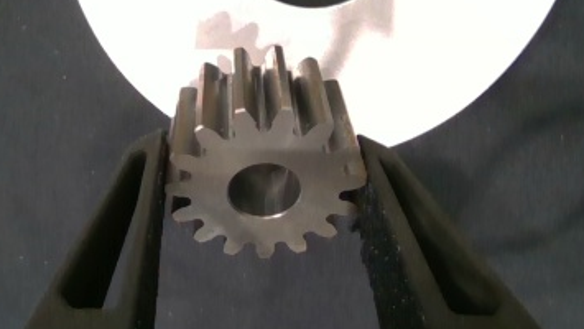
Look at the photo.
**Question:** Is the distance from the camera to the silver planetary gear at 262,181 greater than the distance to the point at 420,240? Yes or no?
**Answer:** yes

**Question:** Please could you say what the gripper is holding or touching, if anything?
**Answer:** The gripper appears to be holding a metal gear between its two fingers.

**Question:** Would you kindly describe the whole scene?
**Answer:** A silver-grey metal gear with a round hole through its centre sits between two dark gripper fingers. Behind it is a bright white or shiny disc, partly out of view at the top, with a hole in it. The surface underneath is dark.

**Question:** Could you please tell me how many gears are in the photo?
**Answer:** There is one gear in the photo.

